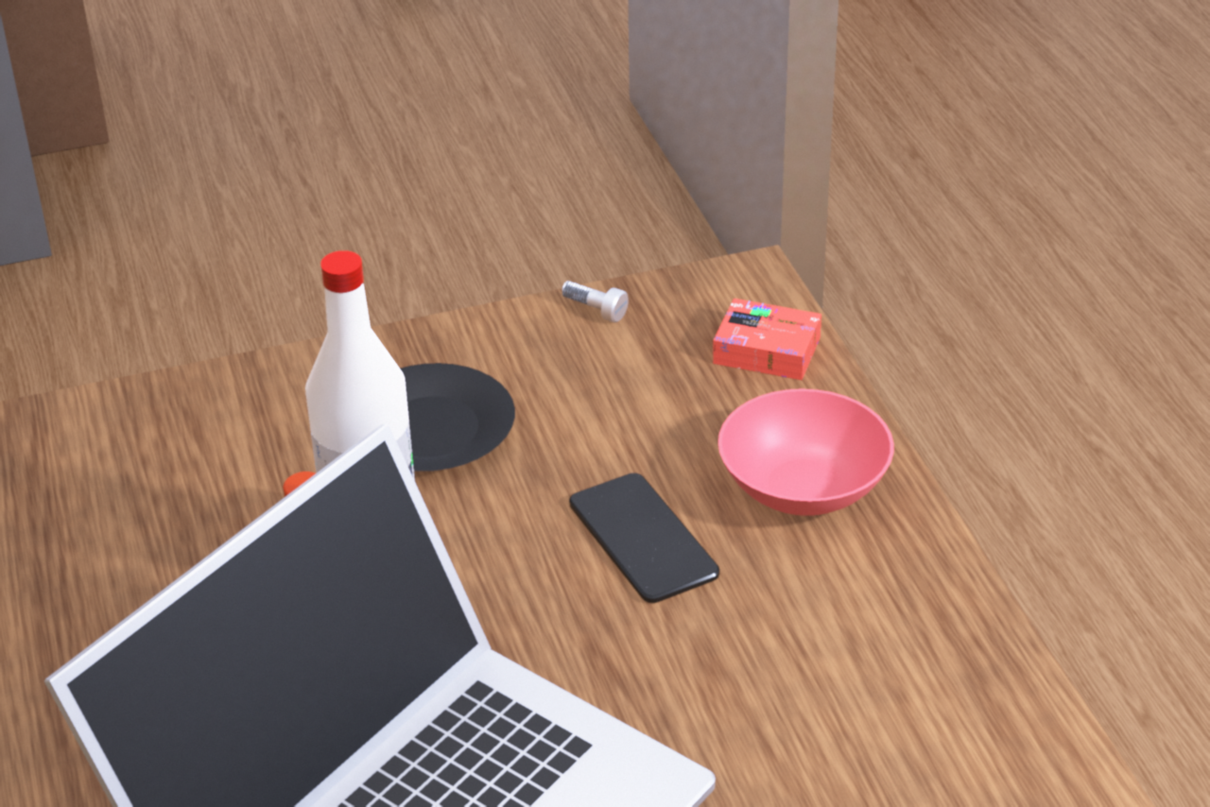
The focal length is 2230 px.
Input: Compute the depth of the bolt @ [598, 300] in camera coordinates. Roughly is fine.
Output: 2.1 meters
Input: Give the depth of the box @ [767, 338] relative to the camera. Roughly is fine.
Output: 2.0 meters
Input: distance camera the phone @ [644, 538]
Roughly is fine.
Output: 1.8 meters
